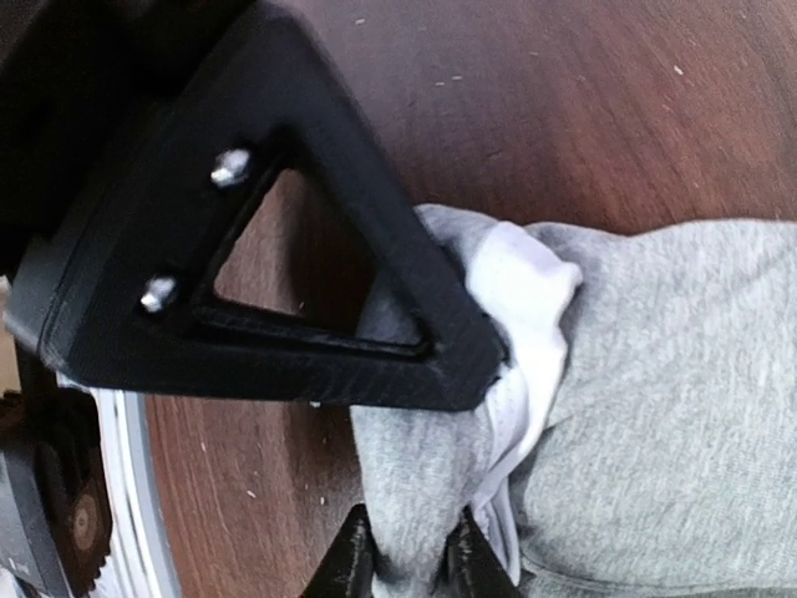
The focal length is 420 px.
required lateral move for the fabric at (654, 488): Right.
